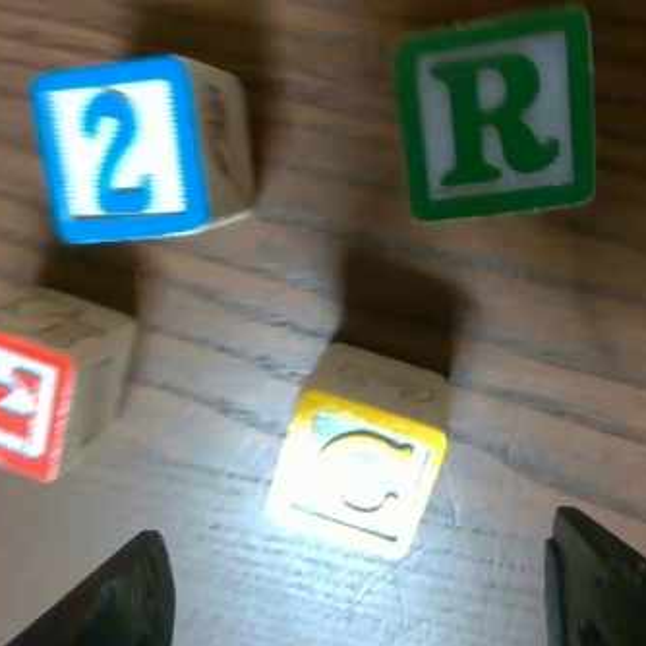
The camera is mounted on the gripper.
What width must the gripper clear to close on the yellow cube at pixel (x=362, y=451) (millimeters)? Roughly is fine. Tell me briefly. 29 mm wide.
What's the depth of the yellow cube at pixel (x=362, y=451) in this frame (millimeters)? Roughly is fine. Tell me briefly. Looks like 119 mm.
